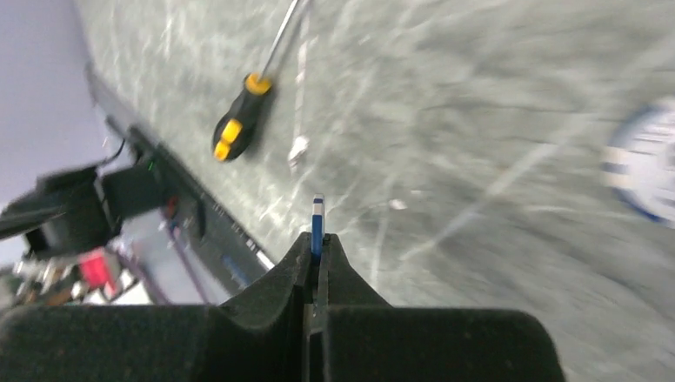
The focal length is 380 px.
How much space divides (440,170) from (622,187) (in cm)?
6.7

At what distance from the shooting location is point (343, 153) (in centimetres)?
21.5

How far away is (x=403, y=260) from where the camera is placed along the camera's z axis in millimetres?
208

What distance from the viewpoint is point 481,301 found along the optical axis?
17.7cm

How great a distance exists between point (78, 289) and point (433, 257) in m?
1.38

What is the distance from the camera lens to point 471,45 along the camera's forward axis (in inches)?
5.52

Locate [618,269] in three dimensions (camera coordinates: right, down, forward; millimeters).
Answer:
(97, 27, 129)

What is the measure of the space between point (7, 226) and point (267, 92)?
11.58 inches

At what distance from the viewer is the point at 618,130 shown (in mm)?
116

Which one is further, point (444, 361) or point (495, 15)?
point (495, 15)

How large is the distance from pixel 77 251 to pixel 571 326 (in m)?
0.43

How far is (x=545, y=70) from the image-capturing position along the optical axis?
12.5cm

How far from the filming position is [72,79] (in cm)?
59.7

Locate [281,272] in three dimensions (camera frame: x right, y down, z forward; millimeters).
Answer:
(-15, 21, 99)

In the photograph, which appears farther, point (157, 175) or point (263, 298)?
point (157, 175)

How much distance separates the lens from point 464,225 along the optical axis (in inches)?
6.69

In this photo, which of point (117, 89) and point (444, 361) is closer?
point (444, 361)

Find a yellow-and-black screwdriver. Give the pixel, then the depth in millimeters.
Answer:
[237,129], 258 millimeters
